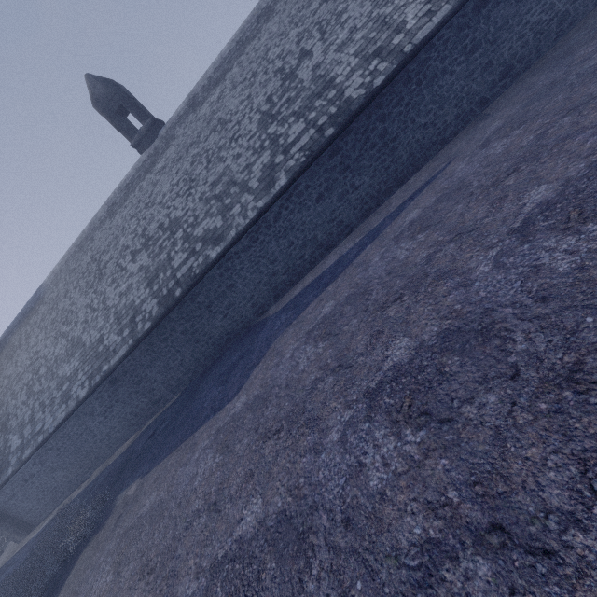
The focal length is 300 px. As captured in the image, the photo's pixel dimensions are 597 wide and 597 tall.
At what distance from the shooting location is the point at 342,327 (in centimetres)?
644

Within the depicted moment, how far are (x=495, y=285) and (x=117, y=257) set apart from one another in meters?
15.8

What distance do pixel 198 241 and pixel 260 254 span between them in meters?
2.65

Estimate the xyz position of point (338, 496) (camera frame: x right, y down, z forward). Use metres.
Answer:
(0.48, 2.38, 3.58)

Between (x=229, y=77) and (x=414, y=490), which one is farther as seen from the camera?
(x=229, y=77)

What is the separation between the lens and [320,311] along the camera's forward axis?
315 inches

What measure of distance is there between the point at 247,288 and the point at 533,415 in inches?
395

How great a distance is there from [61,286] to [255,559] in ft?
61.7

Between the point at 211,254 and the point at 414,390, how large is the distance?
362 inches

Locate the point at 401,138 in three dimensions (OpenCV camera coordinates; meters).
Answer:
(3.41, -5.30, 9.88)

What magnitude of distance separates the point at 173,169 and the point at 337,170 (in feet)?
27.7

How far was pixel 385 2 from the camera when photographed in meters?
9.78

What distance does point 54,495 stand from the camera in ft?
51.6

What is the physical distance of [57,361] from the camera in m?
15.0

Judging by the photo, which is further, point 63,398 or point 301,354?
point 63,398

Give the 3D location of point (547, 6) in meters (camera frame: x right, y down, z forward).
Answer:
(7.25, -8.50, 8.70)

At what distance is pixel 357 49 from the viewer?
9914 mm

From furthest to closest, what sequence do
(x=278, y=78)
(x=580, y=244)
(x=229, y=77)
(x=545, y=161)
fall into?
1. (x=229, y=77)
2. (x=278, y=78)
3. (x=545, y=161)
4. (x=580, y=244)

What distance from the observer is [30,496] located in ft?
51.5

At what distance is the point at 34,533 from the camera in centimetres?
1533

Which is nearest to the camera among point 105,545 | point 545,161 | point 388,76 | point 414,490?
point 414,490

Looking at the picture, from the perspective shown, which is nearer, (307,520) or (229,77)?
(307,520)

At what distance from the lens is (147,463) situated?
32.1ft
